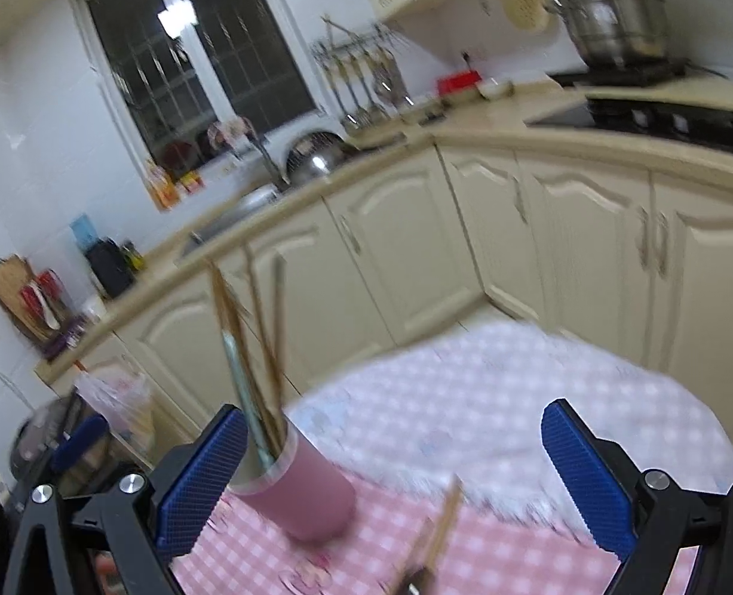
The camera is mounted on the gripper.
Q: How far off is the spot at pixel 223,37 from whoever took this picture?
a) 7.9 feet
b) 4.4 feet
c) 2.4 feet
A: b)
Q: So how far away from us is the spot at pixel 414,111 in this picture?
a) 2.9 feet
b) 8.5 feet
c) 4.9 feet
d) 14.7 feet
A: c)
Q: Do you think the spot at pixel 224,228 or the spot at pixel 422,95 is closer to the camera?
a) the spot at pixel 224,228
b) the spot at pixel 422,95
A: a)
Q: Does the spot at pixel 450,403 appear closer to the camera than the spot at pixel 364,44 in this picture?
a) No
b) Yes
A: b)
Q: How far is the spot at pixel 166,330 from me, looking through this camera?
a) 1.3 feet
b) 3.7 feet
c) 2.2 feet
A: b)
Q: Tell me how far it is between the spot at pixel 166,330 and the spot at pixel 422,95.
a) 5.1 feet
b) 3.3 feet
c) 8.0 feet
d) 12.4 feet
A: a)
Q: How far is the spot at pixel 224,228 to the spot at pixel 414,111?
a) 3.2 feet
b) 27.6 feet
c) 6.5 feet
d) 13.4 feet
A: a)
